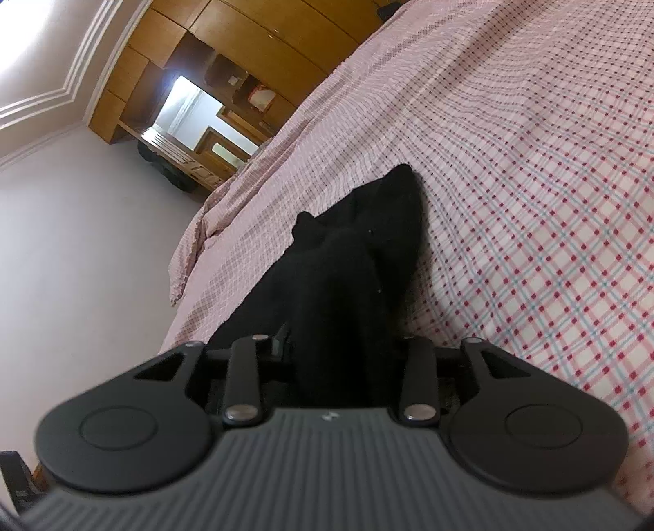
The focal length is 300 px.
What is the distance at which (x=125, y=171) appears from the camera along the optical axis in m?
2.47

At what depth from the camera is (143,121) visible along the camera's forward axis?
8.673 feet

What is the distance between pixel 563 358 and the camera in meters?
0.07

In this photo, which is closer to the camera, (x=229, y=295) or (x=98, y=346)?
(x=229, y=295)

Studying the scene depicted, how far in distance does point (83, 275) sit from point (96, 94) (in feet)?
6.32

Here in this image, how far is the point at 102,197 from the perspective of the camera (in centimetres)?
207.4

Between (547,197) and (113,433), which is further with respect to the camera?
(547,197)

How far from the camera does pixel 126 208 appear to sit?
2256 mm

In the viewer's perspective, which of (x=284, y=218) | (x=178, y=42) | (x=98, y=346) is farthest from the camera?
(x=178, y=42)

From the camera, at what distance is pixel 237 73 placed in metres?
2.63

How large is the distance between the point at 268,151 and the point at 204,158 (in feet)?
8.43

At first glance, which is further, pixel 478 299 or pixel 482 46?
pixel 482 46

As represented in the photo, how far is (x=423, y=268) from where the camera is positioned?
148 mm

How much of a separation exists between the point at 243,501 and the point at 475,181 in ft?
0.54

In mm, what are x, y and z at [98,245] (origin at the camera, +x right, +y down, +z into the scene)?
(-1794, -84, 1841)

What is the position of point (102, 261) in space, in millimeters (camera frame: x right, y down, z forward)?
(-1714, 38, 1805)

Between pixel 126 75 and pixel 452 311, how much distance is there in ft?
10.80

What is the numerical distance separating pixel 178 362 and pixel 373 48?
94.3 cm

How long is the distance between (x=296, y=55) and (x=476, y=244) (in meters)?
2.71

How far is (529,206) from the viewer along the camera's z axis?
0.11 meters

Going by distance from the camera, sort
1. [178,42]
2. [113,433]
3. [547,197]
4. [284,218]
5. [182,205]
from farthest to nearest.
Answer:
1. [182,205]
2. [178,42]
3. [284,218]
4. [547,197]
5. [113,433]

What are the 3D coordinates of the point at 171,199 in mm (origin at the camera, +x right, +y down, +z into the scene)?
(-1654, -584, 2792)

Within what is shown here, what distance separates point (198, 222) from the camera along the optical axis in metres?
1.11
